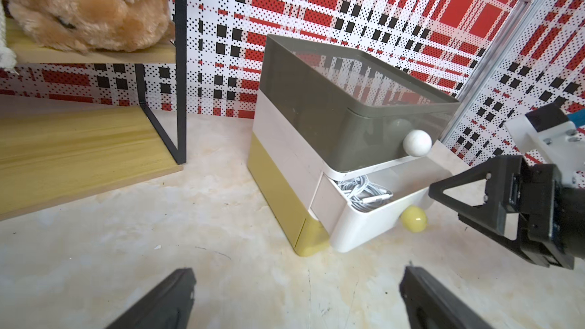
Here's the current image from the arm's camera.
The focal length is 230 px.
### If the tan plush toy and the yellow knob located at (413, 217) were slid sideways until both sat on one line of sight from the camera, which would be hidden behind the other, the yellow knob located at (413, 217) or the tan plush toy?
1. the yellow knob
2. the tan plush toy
1

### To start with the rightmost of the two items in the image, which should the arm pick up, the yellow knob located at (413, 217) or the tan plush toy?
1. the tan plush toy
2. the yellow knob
2

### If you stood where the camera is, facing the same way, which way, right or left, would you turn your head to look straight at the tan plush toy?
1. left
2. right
1

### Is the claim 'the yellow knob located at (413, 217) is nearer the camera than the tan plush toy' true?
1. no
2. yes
1

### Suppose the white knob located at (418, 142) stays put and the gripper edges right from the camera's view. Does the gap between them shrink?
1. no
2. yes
2

